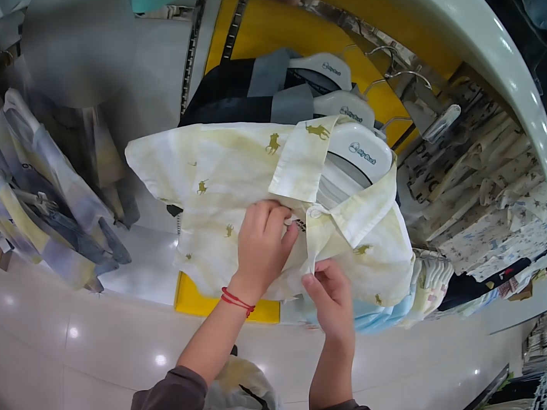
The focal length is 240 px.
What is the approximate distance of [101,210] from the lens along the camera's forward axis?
38.6 centimetres

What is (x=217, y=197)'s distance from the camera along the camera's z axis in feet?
1.02

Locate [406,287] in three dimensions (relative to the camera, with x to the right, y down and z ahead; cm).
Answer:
(21.2, 12.9, 31.6)

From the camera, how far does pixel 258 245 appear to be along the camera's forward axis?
289 mm

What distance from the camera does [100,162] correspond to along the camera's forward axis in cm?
40.3

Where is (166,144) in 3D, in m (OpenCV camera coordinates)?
(-0.121, -0.070, 0.245)

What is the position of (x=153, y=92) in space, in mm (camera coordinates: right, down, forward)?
(-281, -269, 462)

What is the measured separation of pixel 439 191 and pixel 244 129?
52.3cm

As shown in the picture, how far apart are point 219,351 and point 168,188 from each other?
0.795 feet

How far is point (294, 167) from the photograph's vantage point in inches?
9.60

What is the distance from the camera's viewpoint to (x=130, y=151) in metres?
0.26

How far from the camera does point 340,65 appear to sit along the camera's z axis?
0.33m

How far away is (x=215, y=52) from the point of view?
0.40 meters

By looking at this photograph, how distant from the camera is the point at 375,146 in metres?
0.22

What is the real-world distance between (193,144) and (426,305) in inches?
36.59

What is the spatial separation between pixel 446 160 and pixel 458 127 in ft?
0.34

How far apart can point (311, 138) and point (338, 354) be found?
27.8 centimetres

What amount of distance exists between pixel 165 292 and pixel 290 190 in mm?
941
